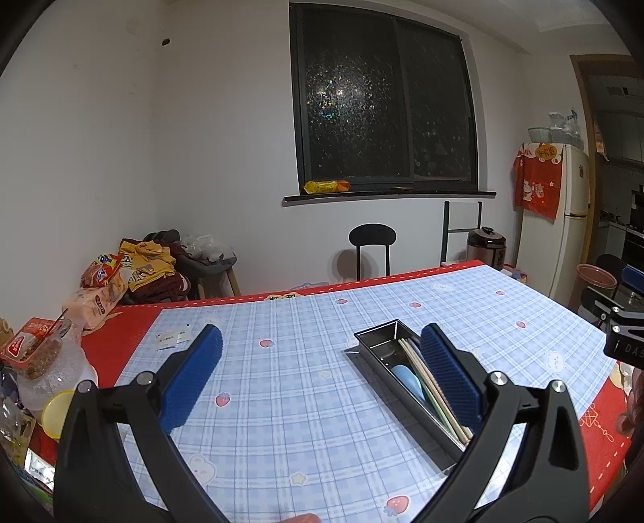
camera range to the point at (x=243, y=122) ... 113.6 cm
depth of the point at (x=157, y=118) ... 100.1 cm
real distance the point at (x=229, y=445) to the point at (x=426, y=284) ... 61.5 cm
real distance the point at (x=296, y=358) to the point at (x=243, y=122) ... 121.3 cm
